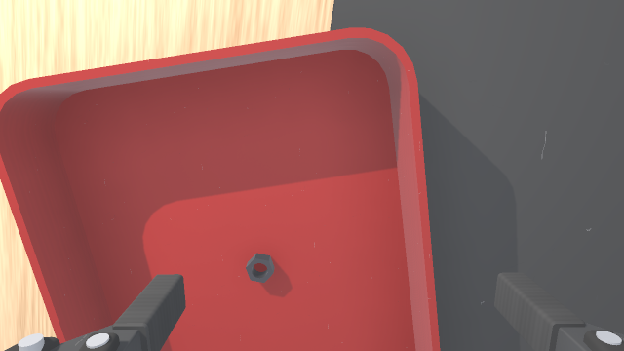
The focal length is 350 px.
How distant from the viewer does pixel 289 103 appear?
0.567 feet

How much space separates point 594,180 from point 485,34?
3.89 inches

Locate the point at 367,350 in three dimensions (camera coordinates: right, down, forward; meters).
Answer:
(0.032, 0.101, 0.204)

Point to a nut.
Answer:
[257,274]

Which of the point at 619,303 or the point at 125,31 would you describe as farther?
the point at 619,303

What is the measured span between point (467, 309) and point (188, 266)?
0.16 meters

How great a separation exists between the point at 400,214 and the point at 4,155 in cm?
18.0

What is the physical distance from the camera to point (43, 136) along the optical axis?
16.6 centimetres

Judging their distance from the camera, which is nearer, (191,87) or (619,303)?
(191,87)

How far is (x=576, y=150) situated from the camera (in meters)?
0.18

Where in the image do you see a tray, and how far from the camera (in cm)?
[232,192], 18.2 cm

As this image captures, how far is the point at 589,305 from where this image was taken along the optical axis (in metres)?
0.20

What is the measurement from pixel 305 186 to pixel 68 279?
0.401 ft

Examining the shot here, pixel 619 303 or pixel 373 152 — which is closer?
pixel 373 152

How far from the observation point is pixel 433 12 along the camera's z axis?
0.17 m

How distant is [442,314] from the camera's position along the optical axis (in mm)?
203

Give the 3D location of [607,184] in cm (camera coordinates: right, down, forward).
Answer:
(15.8, 0.5, 18.8)

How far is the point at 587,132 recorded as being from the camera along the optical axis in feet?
0.60

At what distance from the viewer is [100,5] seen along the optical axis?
0.16m
